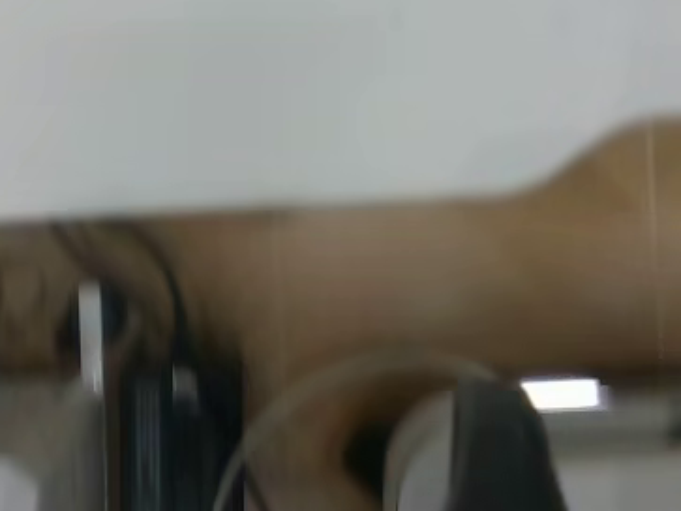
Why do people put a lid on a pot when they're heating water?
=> A lid traps heat and steam, so the water boils faster.
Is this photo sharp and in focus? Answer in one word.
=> No
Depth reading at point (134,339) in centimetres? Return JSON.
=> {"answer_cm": 121}
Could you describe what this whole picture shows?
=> The picture is very blurry, with a plain pale grey area across the top and a brown surface below it. Dark upright shapes and thin dark cords are at the lower left, while a pale curved strip, a dark grey shape and a bright white patch are toward the lower right.
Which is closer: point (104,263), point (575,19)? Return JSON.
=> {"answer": "point (575,19)"}
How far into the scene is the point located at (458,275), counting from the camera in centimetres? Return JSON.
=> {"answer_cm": 126}
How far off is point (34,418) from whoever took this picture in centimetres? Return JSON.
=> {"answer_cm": 105}
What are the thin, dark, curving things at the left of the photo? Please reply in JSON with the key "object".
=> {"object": "cords or cables"}
